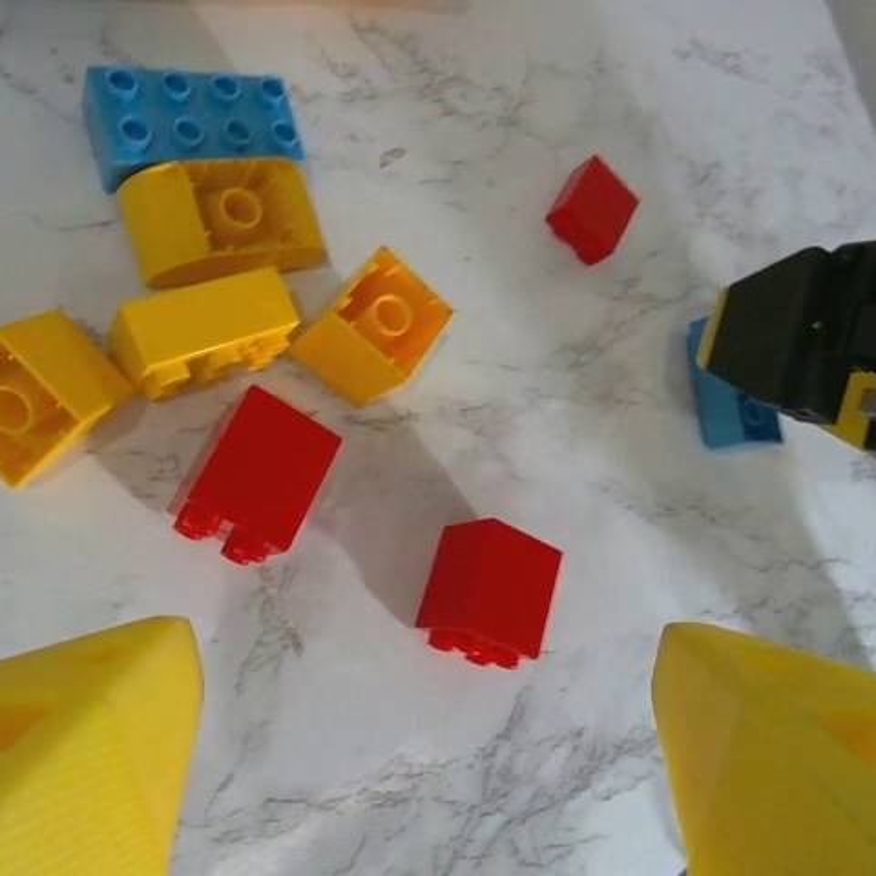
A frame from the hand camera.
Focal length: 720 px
To centre the yellow brick located at (177, 336) in the shot, which way should the camera pan, left or right? Answer in JSON.
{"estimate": "left"}

If this photo were flipped top-to-bottom, on which side of centre would the small blue plastic brick located at (150, 117) be: right or left? Answer in JSON.
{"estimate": "left"}

